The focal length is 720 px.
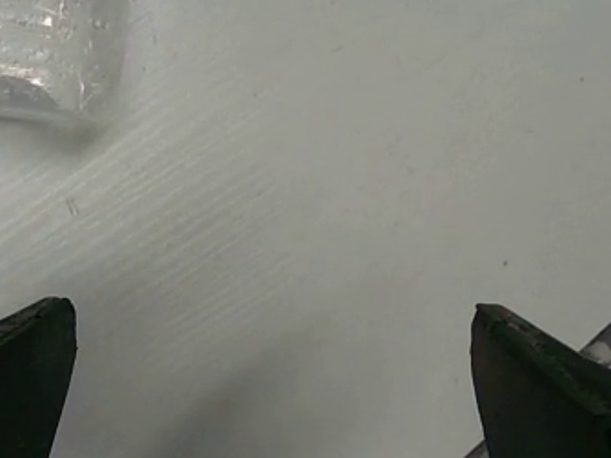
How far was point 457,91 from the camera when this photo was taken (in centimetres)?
32.1

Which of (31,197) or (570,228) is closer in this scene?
(31,197)

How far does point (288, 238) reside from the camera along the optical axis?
0.294 metres

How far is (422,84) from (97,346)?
175mm

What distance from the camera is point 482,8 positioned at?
0.322 m

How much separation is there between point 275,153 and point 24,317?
16.9cm

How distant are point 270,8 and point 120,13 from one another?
0.059 metres

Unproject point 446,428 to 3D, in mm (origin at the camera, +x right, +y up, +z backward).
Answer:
(66, -94, -336)

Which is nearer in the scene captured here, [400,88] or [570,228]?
[400,88]

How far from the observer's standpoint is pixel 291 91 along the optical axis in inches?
11.39

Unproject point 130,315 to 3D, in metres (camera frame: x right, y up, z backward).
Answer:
(-0.067, -0.033, -0.271)

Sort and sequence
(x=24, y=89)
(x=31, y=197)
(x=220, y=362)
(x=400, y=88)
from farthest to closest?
(x=400, y=88) → (x=220, y=362) → (x=31, y=197) → (x=24, y=89)

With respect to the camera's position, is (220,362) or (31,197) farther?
(220,362)

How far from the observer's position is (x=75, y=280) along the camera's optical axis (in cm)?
26.2

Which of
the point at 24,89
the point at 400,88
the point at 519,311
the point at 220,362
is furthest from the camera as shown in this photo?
the point at 519,311

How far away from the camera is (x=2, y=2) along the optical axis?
0.190 meters

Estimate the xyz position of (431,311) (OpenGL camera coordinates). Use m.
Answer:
(0.058, -0.038, -0.326)

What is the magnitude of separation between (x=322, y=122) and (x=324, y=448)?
0.460 ft

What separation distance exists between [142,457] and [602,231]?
0.813 ft

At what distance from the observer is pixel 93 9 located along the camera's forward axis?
0.205m

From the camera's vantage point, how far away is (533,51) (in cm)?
33.6

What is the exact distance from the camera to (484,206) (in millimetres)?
333

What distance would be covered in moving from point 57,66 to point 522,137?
0.220m
